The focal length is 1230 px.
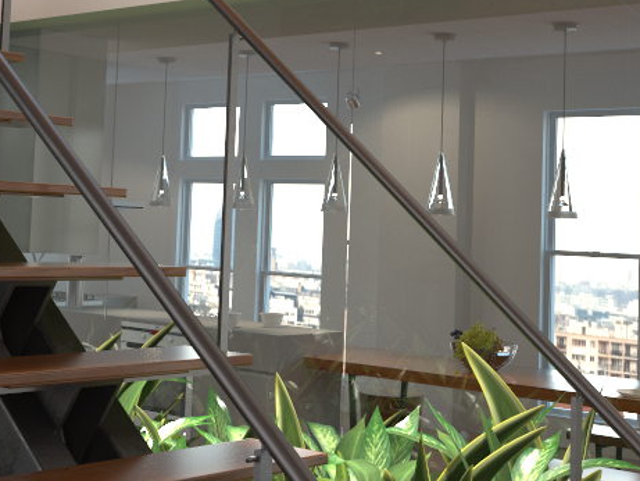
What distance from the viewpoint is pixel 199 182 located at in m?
4.63

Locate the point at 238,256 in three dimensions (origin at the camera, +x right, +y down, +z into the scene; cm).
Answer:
(-30, 6, 451)

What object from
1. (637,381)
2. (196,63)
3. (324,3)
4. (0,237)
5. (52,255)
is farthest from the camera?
(52,255)

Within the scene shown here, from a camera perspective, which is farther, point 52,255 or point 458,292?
point 52,255

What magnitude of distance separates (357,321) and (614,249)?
3.09 ft

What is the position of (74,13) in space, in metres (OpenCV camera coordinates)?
(-0.99, -0.92, 4.88)

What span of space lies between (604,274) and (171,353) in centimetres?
161

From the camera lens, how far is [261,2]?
4.45 metres

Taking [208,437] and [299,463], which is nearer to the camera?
[299,463]

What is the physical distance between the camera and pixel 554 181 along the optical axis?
3.73m

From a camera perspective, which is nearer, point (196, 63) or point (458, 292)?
point (458, 292)

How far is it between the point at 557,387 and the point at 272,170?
1291 millimetres

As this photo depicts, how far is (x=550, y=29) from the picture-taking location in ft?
12.3

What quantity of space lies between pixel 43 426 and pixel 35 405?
1.9 inches

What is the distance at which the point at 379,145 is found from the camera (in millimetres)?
4120

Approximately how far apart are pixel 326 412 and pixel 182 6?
63.4 inches

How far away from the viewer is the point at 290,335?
4.35m

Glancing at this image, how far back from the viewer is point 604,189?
363 centimetres

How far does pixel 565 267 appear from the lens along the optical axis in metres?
3.70

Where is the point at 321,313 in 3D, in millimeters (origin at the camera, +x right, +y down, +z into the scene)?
(2, 247, 4263)

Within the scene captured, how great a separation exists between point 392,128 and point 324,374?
0.87 metres

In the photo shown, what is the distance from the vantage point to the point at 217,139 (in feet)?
15.0

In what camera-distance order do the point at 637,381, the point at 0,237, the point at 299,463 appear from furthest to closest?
1. the point at 637,381
2. the point at 0,237
3. the point at 299,463
